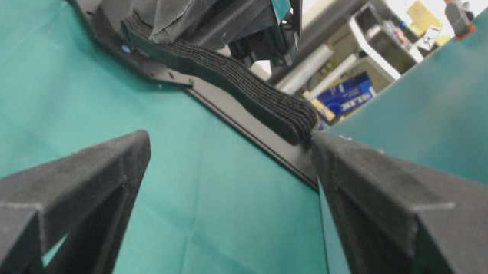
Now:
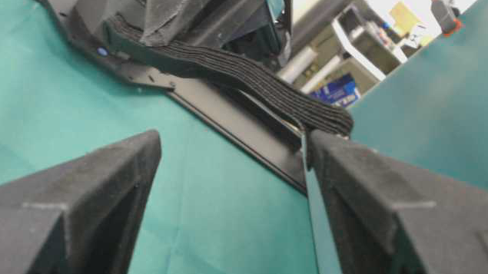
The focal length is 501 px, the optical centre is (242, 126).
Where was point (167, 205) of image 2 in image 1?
[184, 196]
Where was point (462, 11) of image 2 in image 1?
[475, 15]
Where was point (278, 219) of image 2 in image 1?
[289, 213]
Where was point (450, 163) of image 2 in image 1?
[458, 164]
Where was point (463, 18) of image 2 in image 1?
[476, 22]
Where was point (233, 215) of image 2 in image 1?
[246, 208]
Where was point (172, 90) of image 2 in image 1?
[191, 87]
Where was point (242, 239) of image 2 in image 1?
[254, 231]
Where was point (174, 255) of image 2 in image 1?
[190, 244]
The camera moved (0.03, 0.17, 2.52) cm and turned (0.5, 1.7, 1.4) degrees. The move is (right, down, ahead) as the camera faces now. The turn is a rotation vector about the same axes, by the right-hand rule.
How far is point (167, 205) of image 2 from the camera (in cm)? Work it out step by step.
Same point in image 1: (184, 196)
Lens distortion: small
With the camera's turn undone = (184, 196) rotated by (-0.5, -1.7, -1.4) degrees = (171, 202)
Disparity in x = 171 − 167 = 4 px, too small to triangulate
Depth ≈ 51.5 cm
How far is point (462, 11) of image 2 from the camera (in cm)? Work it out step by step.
Same point in image 1: (475, 15)
Lens distortion: small
With the camera's turn undone = (475, 15) rotated by (-0.5, -1.7, -1.4) degrees = (454, 16)
Disparity in x = 454 − 462 = -8 px, too small to triangulate
Depth ≈ 80.2 cm
